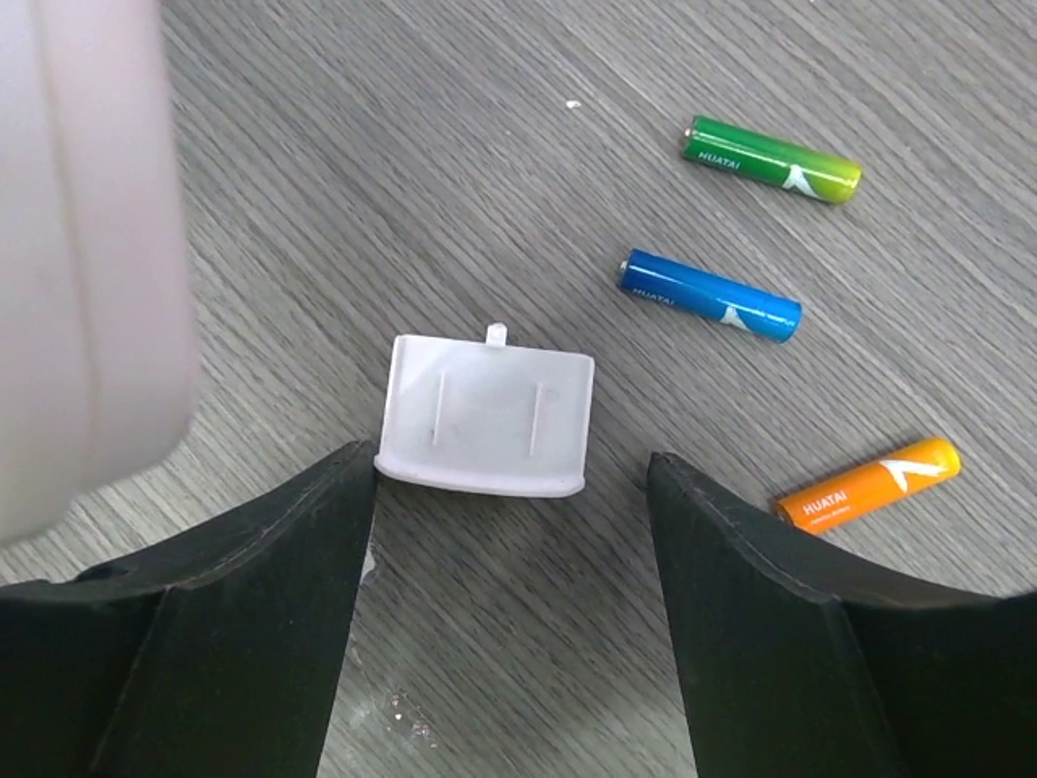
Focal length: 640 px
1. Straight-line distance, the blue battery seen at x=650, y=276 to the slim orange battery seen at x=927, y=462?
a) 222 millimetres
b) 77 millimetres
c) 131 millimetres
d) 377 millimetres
b
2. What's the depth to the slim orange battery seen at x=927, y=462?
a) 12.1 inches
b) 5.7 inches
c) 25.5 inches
b
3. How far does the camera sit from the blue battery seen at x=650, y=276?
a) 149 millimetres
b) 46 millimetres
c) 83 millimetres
a
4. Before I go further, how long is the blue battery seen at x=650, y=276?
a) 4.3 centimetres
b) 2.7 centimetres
a
